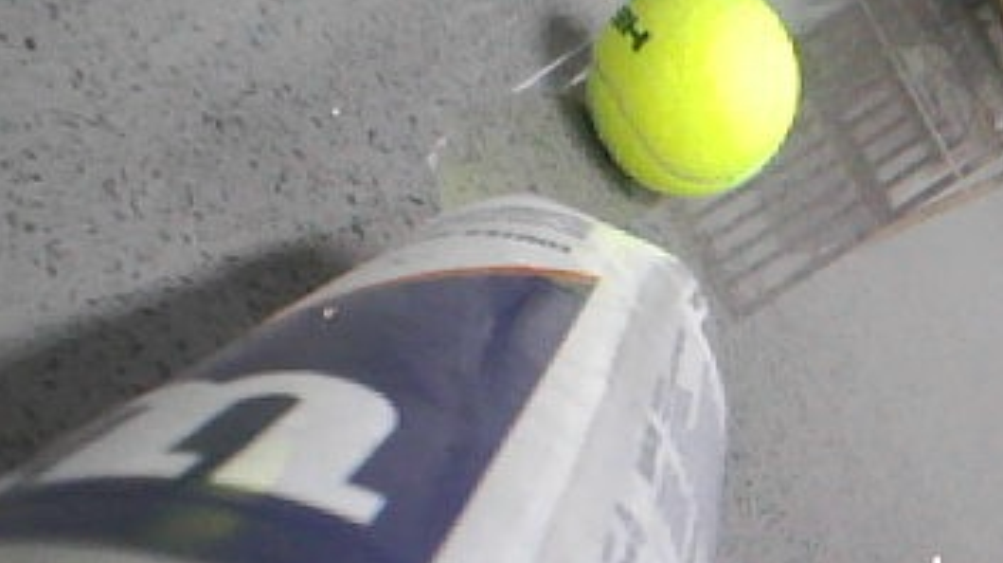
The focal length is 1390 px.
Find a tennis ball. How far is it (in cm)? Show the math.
Position in the image: (697, 81)
Edge pixels: (617, 162), (769, 9)
Span in pixels = √((769 - 617)² + (162 - 9)²) = 216 px
Physical span ≈ 6.3 cm
Distance = focal length · physical span / span in pixels = 1390 · 6.3 / 216 = 40.5 cm
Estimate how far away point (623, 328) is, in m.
0.180
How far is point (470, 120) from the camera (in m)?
0.369
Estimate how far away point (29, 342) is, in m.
0.215
